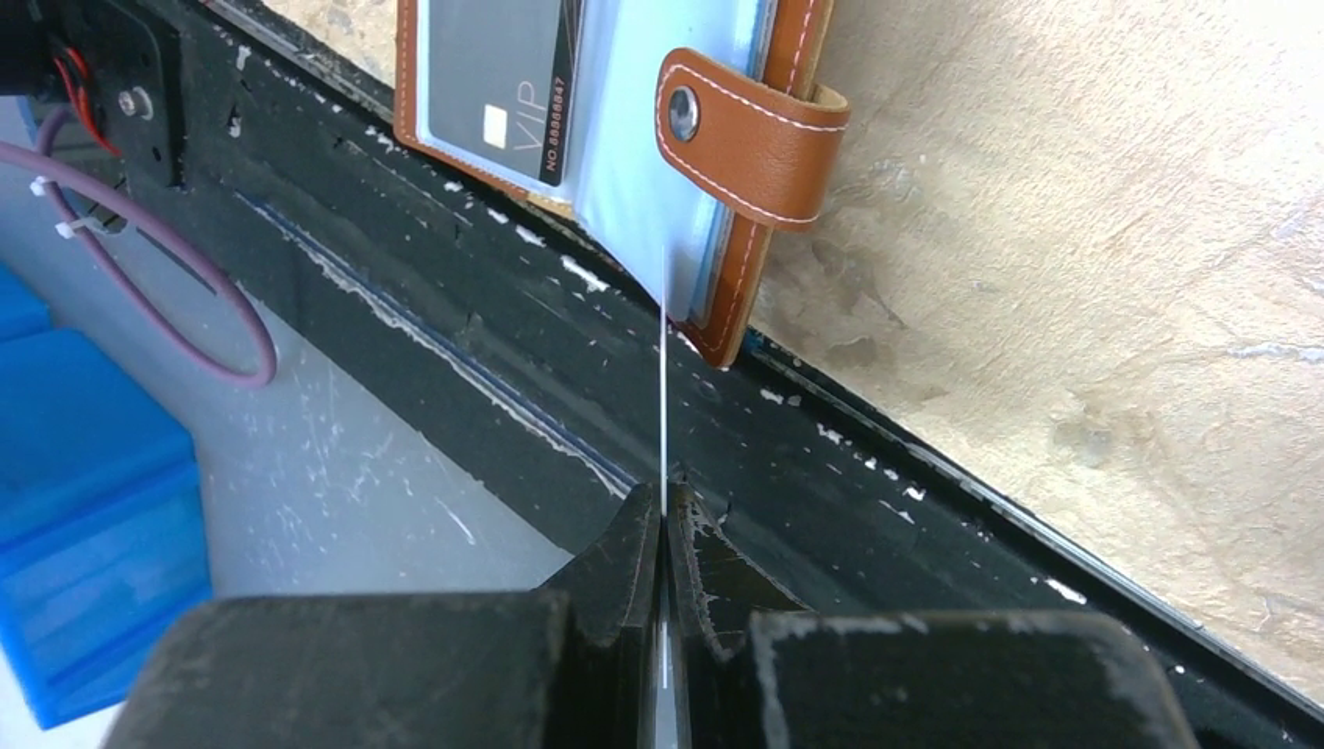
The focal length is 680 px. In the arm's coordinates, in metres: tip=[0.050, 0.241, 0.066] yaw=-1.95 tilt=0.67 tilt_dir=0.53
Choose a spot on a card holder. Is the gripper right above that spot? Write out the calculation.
Card holder: pixel (704, 117)
Spot straight below the gripper: (775, 405)
Offset right in the image ≈ 0.004 m
Offset up in the image ≈ 0.078 m
Image right, in the arm's axes = (cos(yaw), sin(yaw)) = (cos(-1.95), sin(-1.95)) = (-0.370, -0.929)
Image up, in the arm's axes = (-sin(yaw), cos(yaw)) = (0.929, -0.370)
Move = offset right · image right + offset up · image up = 0.004 · (-0.370, -0.929) + 0.078 · (0.929, -0.370) = (0.071, -0.033) m
New position = tip + move = (0.050, 0.241) + (0.071, -0.033) = (0.121, 0.208) m
Distance to move = √(0.071² + (-0.033)²) = 0.078 m
Lined up (within 0.02 m)? 0.078 ≥ 0.02, so no
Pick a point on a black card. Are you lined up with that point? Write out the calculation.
Black card: pixel (503, 42)
Spot straight below the gripper: (775, 405)
Offset right in the image ≈ -0.080 m
Offset up in the image ≈ 0.094 m
Image right, in the arm's axes = (cos(yaw), sin(yaw)) = (cos(-1.95), sin(-1.95)) = (-0.370, -0.929)
Image up, in the arm's axes = (-sin(yaw), cos(yaw)) = (0.929, -0.370)
Move = offset right · image right + offset up · image up = -0.080 · (-0.370, -0.929) + 0.094 · (0.929, -0.370) = (0.117, 0.040) m
New position = tip + move = (0.050, 0.241) + (0.117, 0.040) = (0.167, 0.281) m
Distance to move = √(0.117² + 0.040²) = 0.124 m
Lined up (within 0.02 m)? 0.124 ≥ 0.02, so no
